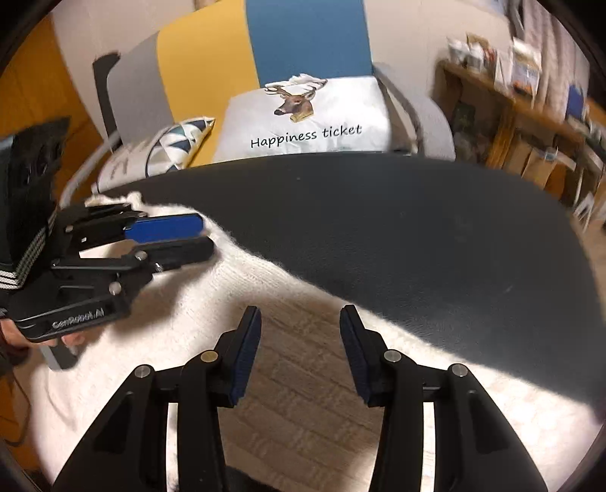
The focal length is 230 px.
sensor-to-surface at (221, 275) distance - 16.3 cm
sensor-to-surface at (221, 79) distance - 60.6 cm
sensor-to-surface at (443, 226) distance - 16.7 cm
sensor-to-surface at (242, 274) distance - 16.1 cm
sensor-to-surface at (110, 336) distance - 14.6 cm
